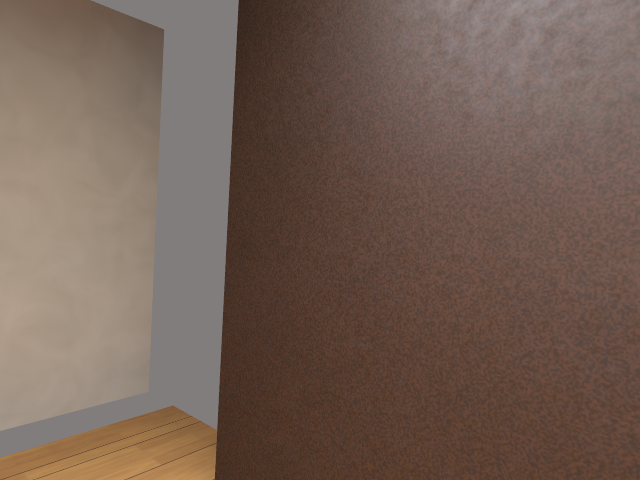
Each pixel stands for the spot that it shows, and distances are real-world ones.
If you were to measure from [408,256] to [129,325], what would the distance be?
3032mm

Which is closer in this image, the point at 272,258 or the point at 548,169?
the point at 548,169

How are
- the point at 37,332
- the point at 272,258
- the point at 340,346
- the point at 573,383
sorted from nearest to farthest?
the point at 573,383, the point at 340,346, the point at 272,258, the point at 37,332

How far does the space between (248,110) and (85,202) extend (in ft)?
6.508

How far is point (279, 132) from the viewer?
2.125m

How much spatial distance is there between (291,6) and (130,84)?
87.18 inches

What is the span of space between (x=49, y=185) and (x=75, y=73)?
87.2 centimetres

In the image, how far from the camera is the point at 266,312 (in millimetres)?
2174

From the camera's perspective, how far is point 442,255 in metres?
1.592

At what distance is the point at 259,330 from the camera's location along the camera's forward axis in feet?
7.234

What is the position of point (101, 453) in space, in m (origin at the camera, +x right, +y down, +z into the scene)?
(-1.444, 1.411, 2.998)

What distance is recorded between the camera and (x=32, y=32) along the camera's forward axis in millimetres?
3196

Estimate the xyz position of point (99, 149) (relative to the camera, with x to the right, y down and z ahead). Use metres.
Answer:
(-1.749, -0.718, 3.599)

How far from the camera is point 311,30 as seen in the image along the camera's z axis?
1999 millimetres

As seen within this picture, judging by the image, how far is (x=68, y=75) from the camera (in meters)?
3.391

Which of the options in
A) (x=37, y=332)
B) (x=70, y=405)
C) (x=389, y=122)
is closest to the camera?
(x=389, y=122)

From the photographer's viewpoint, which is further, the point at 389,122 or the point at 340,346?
the point at 340,346

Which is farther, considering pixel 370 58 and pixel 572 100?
pixel 370 58

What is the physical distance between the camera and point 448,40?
1.583 metres

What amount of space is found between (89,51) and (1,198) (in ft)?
4.236

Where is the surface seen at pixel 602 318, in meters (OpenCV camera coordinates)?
(0.796, 0.221, 1.278)

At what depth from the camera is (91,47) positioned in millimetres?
3500

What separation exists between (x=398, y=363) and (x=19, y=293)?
2893 mm
